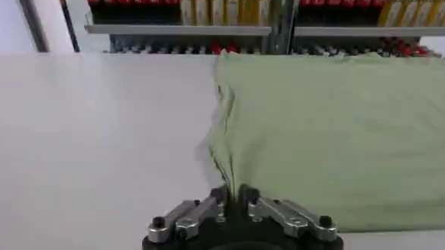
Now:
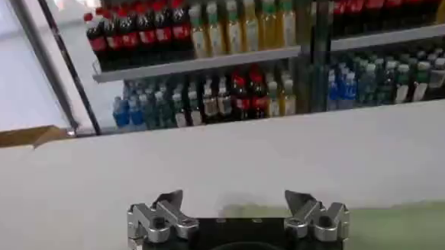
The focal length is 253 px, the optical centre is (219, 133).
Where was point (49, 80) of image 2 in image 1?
[31, 29]
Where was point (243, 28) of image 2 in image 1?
[225, 3]
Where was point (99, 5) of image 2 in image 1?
out of view
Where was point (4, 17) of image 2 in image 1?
out of view
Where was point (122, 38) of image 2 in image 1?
out of view
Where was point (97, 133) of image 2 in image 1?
hidden
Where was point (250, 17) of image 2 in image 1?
out of view
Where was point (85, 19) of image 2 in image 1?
out of view
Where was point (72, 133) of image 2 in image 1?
hidden
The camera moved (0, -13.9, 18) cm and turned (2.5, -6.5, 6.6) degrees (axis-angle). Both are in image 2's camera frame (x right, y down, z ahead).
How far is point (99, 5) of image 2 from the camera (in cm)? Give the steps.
Match in image 1: out of view, so can't triangulate
Depth ≈ 133.3 cm
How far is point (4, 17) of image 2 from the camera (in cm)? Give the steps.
Match in image 1: out of view, so can't triangulate
Depth ≈ 159.2 cm
